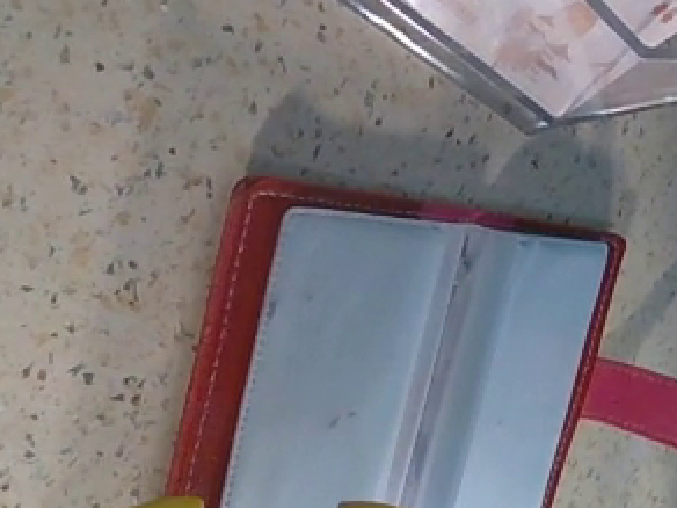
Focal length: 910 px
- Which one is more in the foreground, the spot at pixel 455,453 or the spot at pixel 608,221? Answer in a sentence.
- Of the spot at pixel 455,453 and the spot at pixel 608,221, nearest the camera position is the spot at pixel 455,453.
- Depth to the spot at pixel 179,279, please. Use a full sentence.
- The distance between the camera and the spot at pixel 179,279 comes out to 7 inches.
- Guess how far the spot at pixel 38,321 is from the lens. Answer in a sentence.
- The estimated depth of the spot at pixel 38,321 from the camera is 6 inches.
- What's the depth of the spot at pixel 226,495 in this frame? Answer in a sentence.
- The camera sees the spot at pixel 226,495 at a depth of 7 inches.
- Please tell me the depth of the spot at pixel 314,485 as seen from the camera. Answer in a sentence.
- The spot at pixel 314,485 appears at a camera distance of 8 inches.
